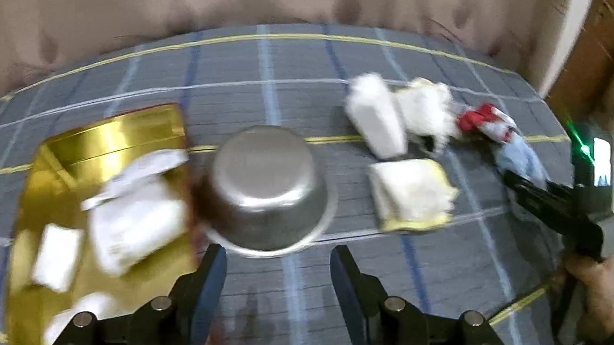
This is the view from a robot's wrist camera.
A grasp on the steel bowl at pixel [265, 198] requires a jaw opening of about 10.6 cm.
Out of the gold tin tray at pixel [73, 163] and the steel bowl at pixel [265, 198], the one further from the camera is the gold tin tray.
